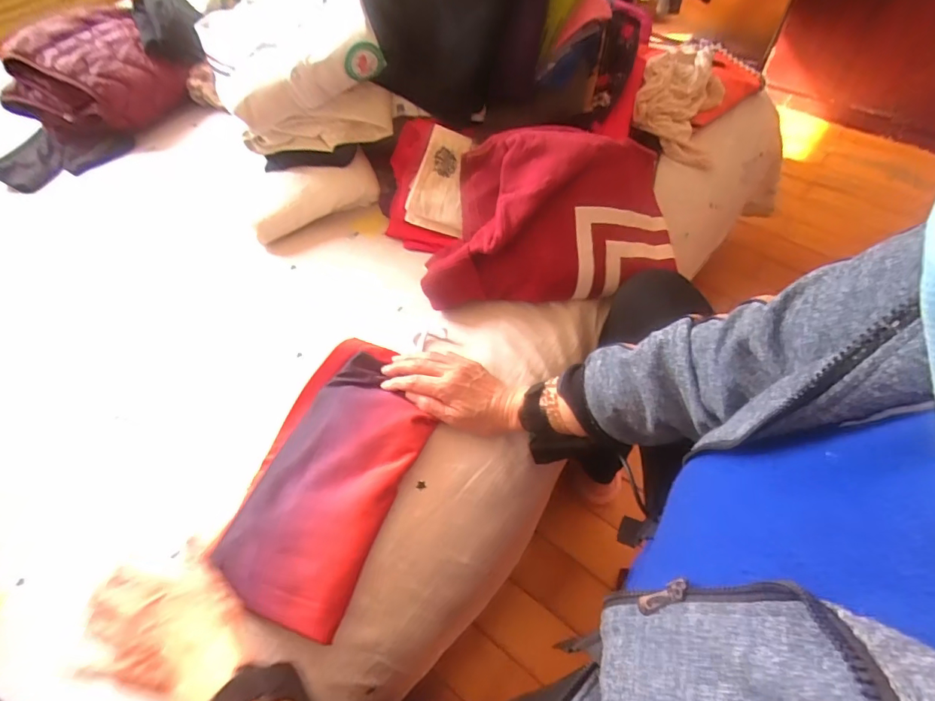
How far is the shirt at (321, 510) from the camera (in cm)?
52.2
